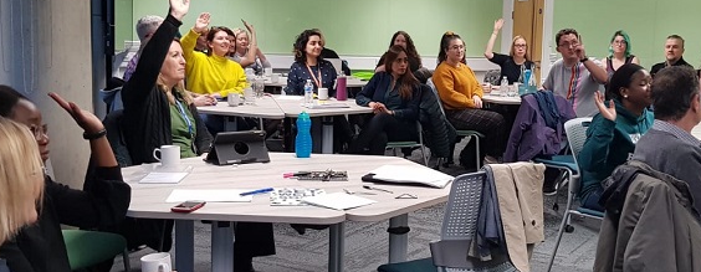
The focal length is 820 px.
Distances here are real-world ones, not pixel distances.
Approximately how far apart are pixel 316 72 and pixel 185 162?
13.2 feet

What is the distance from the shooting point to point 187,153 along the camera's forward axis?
3.94m

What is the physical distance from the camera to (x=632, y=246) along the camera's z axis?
7.75 ft

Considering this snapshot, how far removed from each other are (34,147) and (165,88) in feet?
7.30

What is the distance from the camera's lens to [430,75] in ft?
26.8

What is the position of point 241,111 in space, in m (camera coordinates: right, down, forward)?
(-0.75, -0.17, 5.81)

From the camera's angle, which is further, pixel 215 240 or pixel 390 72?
pixel 390 72

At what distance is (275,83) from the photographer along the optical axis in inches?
327

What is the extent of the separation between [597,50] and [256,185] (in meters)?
7.50

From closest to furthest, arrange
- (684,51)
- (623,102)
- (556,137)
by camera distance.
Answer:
(623,102) → (556,137) → (684,51)

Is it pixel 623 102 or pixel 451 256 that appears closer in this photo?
pixel 451 256

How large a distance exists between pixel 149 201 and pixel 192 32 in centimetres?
317

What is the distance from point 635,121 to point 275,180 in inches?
66.5

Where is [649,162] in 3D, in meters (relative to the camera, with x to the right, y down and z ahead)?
(0.99, 0.09, 2.66)

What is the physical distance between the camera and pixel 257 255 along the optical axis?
4.11 metres

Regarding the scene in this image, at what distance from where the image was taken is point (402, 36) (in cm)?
800

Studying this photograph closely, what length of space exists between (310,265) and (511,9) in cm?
813

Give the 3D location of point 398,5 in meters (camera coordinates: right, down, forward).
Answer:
(0.67, -1.81, 11.43)

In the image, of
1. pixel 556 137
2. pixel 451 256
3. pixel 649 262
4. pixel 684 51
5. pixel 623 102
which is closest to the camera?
pixel 649 262

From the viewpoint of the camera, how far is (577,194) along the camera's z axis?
4.06 meters

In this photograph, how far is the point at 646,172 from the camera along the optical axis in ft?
8.05

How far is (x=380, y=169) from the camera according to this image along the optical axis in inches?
134

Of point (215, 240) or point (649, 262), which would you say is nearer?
point (649, 262)
